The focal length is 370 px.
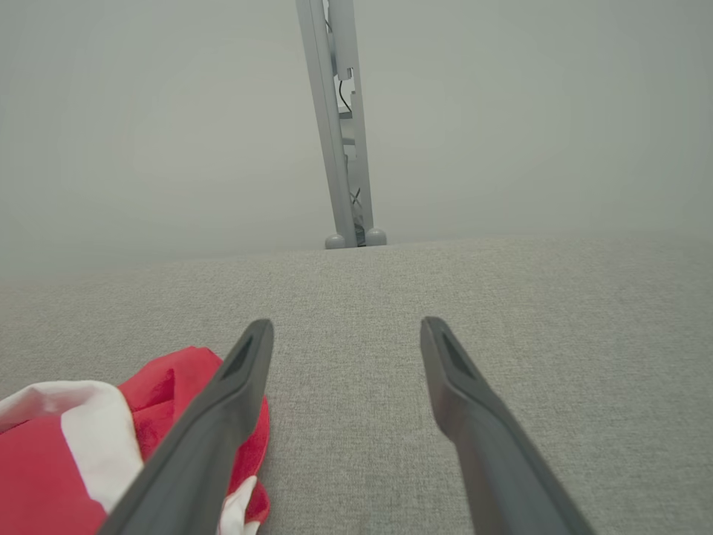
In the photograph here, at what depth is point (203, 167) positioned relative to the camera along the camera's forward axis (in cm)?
63.4

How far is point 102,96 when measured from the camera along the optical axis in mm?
577

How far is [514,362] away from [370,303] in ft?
0.373

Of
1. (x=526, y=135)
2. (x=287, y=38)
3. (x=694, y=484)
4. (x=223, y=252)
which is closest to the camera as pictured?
(x=694, y=484)

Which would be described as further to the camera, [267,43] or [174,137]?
[174,137]

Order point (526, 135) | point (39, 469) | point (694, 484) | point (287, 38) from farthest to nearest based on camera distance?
point (526, 135), point (287, 38), point (694, 484), point (39, 469)

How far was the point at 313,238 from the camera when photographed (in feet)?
2.306

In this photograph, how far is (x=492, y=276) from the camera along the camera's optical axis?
313 mm

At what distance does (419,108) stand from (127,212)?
1.817 feet

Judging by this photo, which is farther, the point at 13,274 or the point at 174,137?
the point at 13,274

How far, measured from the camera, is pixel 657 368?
215mm

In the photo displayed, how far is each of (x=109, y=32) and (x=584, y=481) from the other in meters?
0.745

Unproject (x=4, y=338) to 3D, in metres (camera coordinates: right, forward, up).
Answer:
(-0.320, 0.307, -0.064)

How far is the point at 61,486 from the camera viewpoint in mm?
126

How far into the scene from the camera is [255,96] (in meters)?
0.579

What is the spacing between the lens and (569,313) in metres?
0.264

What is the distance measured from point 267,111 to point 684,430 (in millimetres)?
608

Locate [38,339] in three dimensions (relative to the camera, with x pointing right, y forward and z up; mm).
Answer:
(-278, 298, -62)

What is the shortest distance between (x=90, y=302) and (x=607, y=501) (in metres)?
0.426

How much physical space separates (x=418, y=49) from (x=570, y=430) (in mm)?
534

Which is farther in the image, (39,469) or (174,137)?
(174,137)

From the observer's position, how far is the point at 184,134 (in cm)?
60.6

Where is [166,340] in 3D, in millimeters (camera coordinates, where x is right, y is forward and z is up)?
(-148, 275, -57)
